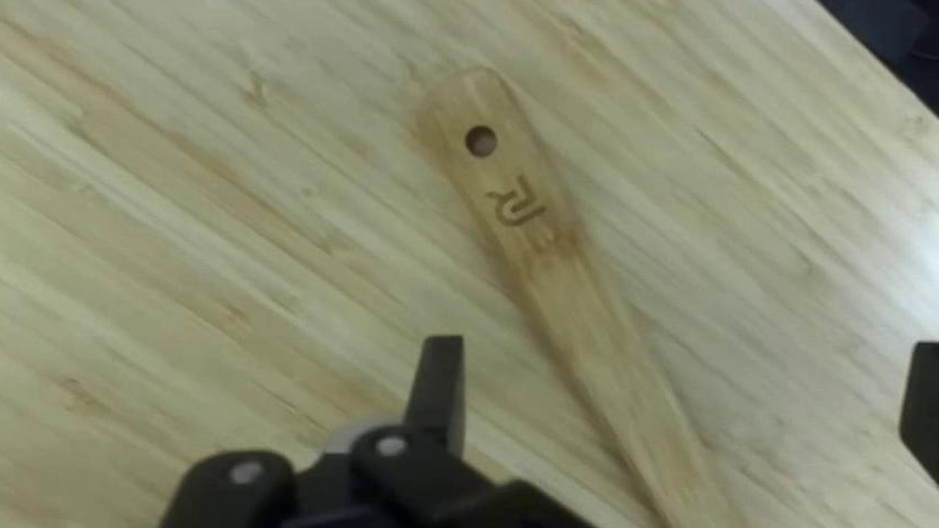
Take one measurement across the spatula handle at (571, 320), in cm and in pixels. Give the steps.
Real size ≈ 2.3 cm
Edge pixels: (543, 336), (619, 295)
Apparent size = sqrt((619 - 543)^2 + (336 - 295)^2) = 86 px
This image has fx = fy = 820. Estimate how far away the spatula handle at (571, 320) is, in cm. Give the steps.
Depth = focal length * real size / apparent size = 820 * 2.3 / 86 = 21.9 cm
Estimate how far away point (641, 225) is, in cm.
21.7
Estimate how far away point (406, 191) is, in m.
0.21
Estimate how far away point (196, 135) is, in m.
0.20
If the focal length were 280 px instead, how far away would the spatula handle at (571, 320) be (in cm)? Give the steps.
Depth = focal length * real size / apparent size = 280 * 2.3 / 86 = 7.5 cm
